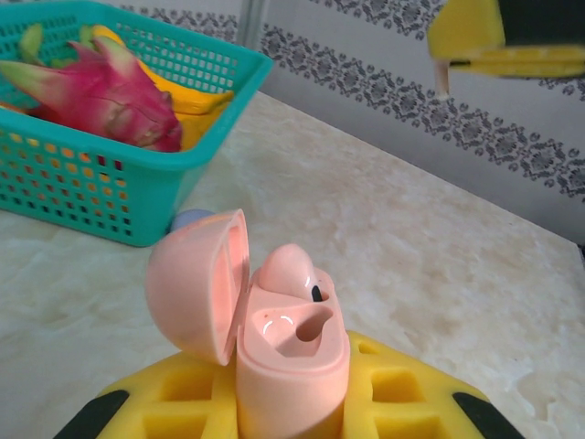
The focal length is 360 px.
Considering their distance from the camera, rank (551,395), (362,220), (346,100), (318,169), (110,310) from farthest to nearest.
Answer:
(346,100)
(318,169)
(362,220)
(551,395)
(110,310)

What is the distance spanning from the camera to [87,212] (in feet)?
0.86

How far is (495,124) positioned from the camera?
592mm

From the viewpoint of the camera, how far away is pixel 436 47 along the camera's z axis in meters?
0.16

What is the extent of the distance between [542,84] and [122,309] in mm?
642

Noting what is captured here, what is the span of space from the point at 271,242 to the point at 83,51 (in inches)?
9.64

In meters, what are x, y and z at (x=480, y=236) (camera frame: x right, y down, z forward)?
(0.252, 0.018, 0.464)

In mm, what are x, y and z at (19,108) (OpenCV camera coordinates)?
(-270, -116, 360)

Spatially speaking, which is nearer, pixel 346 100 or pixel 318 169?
pixel 318 169

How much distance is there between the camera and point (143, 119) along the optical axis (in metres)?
0.31

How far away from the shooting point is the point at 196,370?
69 mm

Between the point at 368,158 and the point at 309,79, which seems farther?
the point at 309,79

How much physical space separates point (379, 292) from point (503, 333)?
0.393 feet

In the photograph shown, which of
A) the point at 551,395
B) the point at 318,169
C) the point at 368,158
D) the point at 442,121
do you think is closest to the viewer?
the point at 551,395

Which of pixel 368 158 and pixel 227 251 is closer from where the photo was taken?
pixel 227 251

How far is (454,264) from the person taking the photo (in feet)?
1.30

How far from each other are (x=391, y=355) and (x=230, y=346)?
0.110 feet

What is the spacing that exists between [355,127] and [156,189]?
55.5 cm

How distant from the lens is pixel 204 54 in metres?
0.48

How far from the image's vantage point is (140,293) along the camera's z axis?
10.07 inches

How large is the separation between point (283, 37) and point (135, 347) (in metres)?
0.68

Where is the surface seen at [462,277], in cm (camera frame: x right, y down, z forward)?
(18.6, 5.8, 37.8)

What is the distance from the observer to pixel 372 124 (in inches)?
27.42
